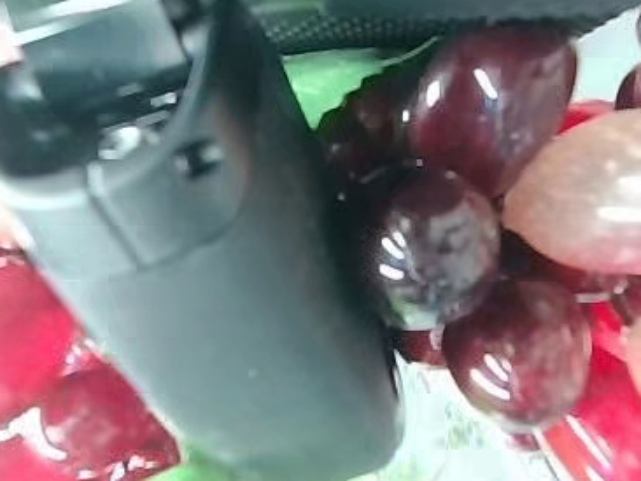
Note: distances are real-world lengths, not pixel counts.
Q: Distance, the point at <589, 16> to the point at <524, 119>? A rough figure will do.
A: Roughly 14 millimetres in a straight line.
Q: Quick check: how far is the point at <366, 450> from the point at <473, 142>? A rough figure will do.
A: Around 52 millimetres, point to point.
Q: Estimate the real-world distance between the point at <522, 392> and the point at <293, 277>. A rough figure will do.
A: Approximately 41 millimetres.
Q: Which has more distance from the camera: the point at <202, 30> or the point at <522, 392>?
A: The point at <522, 392>, by depth.
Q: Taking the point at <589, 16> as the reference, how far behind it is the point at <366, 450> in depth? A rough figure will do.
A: The gap is 26 millimetres.
